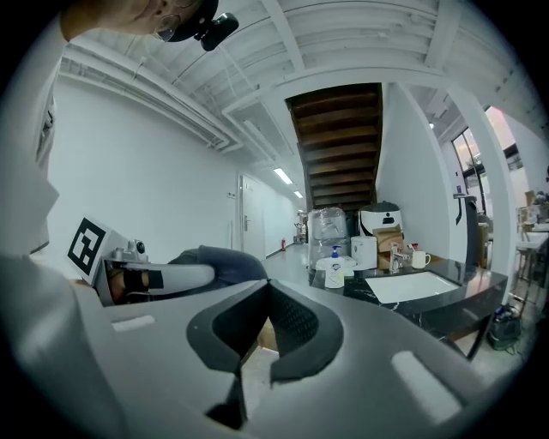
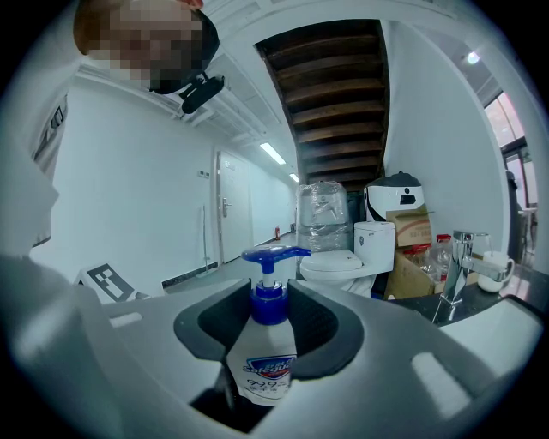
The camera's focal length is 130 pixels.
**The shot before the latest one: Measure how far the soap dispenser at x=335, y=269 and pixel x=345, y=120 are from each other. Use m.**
About 1.89 m.

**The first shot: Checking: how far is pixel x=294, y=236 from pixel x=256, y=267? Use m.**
About 4.73 m.

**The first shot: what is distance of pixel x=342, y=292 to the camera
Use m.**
About 0.48 m.

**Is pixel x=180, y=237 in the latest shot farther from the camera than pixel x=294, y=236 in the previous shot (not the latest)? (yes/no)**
No.

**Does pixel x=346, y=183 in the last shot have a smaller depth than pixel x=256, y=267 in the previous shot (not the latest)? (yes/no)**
No.

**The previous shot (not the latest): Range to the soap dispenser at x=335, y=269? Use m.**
About 0.53 m.

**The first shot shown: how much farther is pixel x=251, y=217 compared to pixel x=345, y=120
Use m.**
About 1.42 m.

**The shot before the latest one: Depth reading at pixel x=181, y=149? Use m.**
About 1.42 m.

